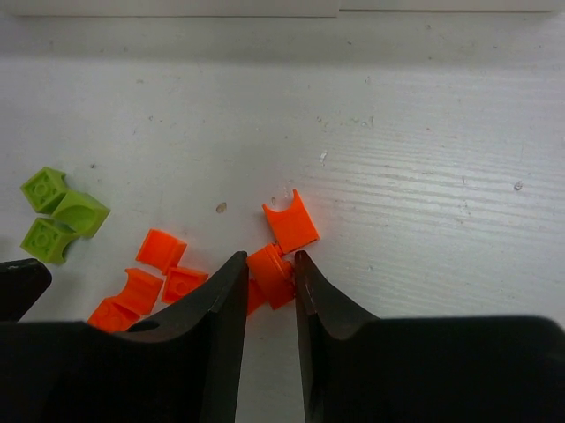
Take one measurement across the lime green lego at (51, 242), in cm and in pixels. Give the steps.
True span: about 1.8 cm
Edges: (29, 230), (64, 250)
Apparent span = sqrt((64 - 29)^2 + (250 - 230)^2) = 40 px
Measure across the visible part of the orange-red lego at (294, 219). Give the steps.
True span: about 1.6 cm
Edges: (272, 230), (307, 213)
Apparent span = sqrt((307 - 272)^2 + (230 - 213)^2) = 39 px
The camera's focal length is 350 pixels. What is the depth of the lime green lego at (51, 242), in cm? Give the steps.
Depth = focal length * true span / apparent span = 350 * 1.8 / 40 = 15.8 cm
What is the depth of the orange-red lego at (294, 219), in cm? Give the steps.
Depth = focal length * true span / apparent span = 350 * 1.6 / 39 = 14.4 cm
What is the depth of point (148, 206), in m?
0.166
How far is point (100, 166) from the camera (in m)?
0.172
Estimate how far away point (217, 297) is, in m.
0.094
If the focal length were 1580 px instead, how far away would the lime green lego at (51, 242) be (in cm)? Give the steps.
Depth = focal length * true span / apparent span = 1580 * 1.8 / 40 = 71.1 cm
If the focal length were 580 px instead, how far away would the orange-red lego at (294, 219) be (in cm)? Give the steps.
Depth = focal length * true span / apparent span = 580 * 1.6 / 39 = 23.8 cm
